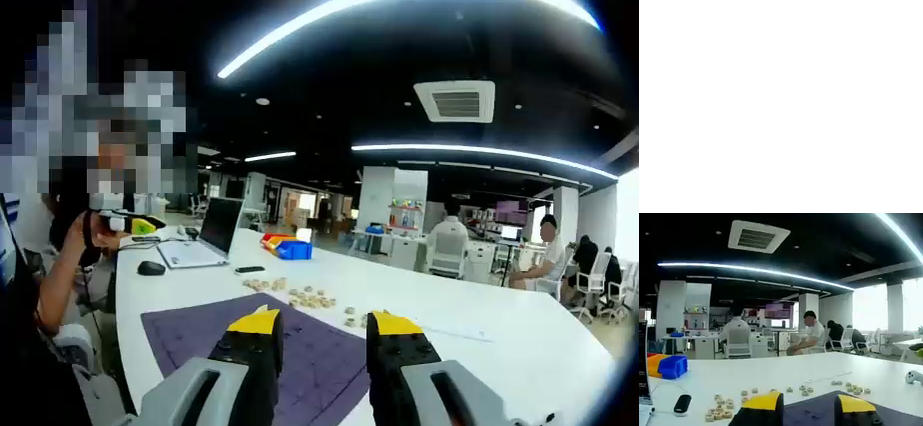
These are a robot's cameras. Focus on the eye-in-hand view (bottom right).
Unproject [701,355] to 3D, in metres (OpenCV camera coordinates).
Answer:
(-1.649, 0.717, 2.840)

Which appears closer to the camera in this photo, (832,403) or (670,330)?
(832,403)

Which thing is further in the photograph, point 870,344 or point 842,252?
point 870,344

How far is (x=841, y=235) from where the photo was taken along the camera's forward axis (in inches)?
95.71

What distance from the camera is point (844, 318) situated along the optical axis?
5777 millimetres

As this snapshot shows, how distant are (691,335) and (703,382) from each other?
3.075 meters

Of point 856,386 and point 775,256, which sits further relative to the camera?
point 775,256

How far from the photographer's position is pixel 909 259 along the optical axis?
9.013 feet

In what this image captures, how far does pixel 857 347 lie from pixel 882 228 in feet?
9.933

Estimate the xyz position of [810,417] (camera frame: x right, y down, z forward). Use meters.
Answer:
(0.072, 0.269, 0.363)

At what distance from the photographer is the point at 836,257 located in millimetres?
3403

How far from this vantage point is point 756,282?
17.800 ft

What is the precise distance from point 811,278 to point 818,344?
2790 millimetres

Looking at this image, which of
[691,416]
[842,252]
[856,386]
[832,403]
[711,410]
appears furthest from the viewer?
[842,252]

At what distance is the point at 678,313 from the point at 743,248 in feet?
10.317

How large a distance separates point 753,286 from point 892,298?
494.1 cm

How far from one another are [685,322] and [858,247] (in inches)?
172.78

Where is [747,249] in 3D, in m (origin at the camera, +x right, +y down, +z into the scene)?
(-0.678, -1.339, 2.727)

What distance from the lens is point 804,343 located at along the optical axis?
2.696 meters

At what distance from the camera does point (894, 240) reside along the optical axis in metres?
2.223

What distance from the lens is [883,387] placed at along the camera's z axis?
1.642 feet

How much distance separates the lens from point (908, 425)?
8.66 inches

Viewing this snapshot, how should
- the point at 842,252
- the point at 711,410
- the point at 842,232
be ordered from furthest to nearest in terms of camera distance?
the point at 842,252, the point at 842,232, the point at 711,410
